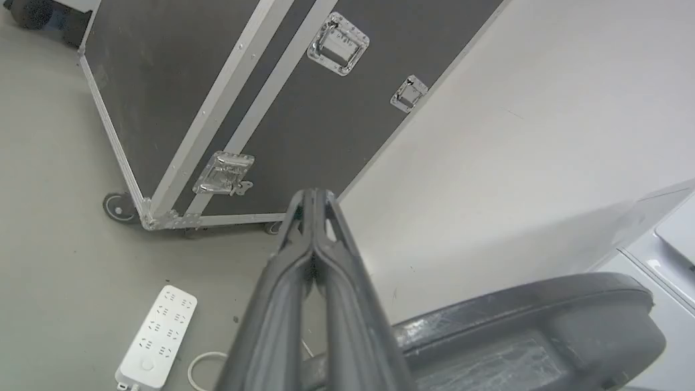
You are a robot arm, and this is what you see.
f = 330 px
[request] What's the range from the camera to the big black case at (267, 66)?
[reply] About 675 millimetres.
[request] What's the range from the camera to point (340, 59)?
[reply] About 789 millimetres.
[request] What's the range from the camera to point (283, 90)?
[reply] About 743 millimetres.
